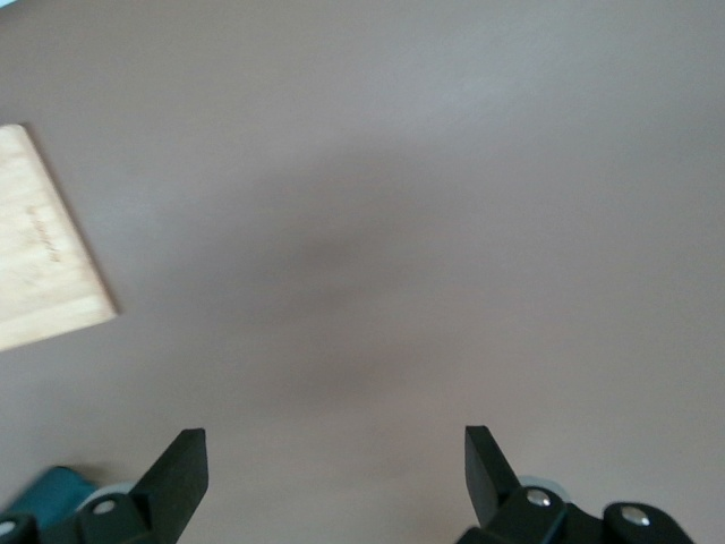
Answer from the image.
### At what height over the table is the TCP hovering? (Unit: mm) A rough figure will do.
The tips are 347 mm up.

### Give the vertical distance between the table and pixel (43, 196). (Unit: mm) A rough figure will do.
Its height is 16 mm.

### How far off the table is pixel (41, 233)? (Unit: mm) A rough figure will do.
Its height is 17 mm.

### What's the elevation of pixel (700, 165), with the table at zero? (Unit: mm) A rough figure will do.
Its height is 0 mm.

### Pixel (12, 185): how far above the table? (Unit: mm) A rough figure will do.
It's 17 mm up.

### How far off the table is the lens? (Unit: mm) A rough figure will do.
The camera is at 482 mm.

